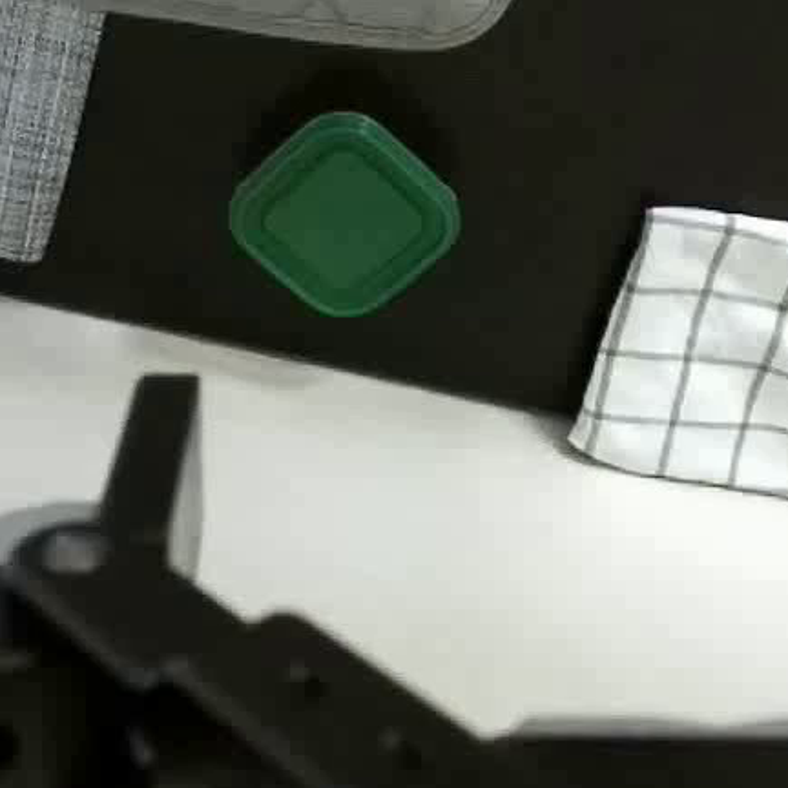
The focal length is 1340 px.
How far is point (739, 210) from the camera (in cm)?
64.0
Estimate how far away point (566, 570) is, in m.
0.65
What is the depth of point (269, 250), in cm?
63.3
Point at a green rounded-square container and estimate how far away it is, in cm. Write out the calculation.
Location: (342, 207)
Edge pixels: (277, 149), (411, 284)
Apparent size = sqrt((411 - 277)^2 + (284 - 149)^2) = 190 px
Physical size ≈ 9.2 cm
Distance from the camera = focal length * physical size / apparent size = 1340 * 9.2 / 190 = 64.9 cm
